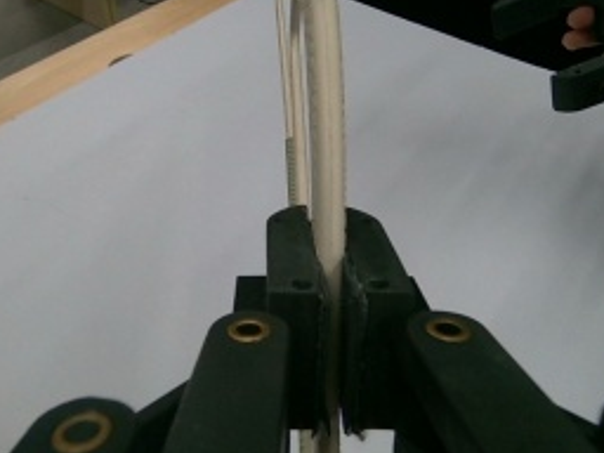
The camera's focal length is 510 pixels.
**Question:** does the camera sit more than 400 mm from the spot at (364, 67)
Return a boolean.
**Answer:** True

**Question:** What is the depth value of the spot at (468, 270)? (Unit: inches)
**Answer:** 14.3

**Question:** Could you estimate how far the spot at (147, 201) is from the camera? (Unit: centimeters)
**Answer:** 38.7

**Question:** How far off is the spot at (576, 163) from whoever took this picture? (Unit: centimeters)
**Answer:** 44.5

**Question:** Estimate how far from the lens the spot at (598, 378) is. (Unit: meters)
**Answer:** 0.317

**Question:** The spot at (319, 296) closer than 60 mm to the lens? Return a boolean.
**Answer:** False

